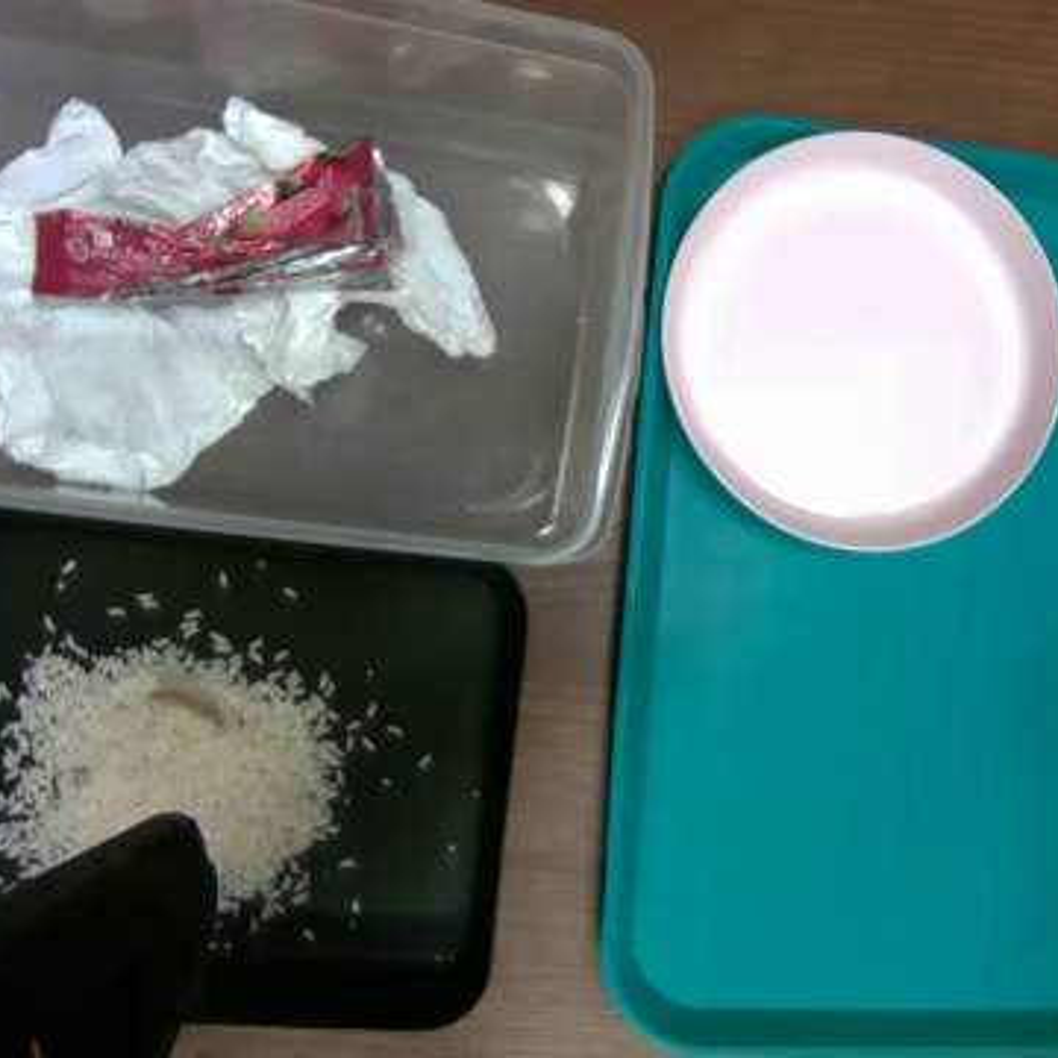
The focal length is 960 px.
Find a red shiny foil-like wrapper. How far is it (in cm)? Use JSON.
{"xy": [307, 233], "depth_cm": 36.2}
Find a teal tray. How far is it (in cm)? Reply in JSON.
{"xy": [868, 850], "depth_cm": 43.6}
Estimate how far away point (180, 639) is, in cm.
39.2
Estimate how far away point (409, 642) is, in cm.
40.7
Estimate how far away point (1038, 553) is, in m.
0.455
